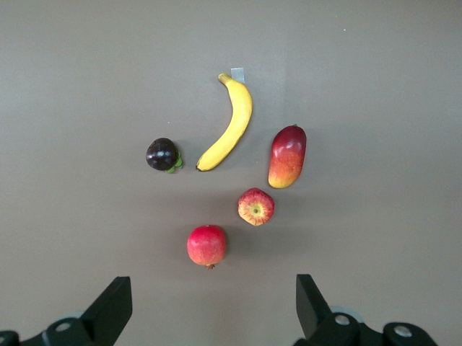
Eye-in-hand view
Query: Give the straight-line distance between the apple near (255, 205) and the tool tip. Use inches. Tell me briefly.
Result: Around 14.1 in, I'd say.
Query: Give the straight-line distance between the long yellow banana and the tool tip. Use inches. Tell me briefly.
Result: Around 15.0 in, I'd say.
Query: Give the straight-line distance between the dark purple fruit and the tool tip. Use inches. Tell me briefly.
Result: Around 15.2 in, I'd say.
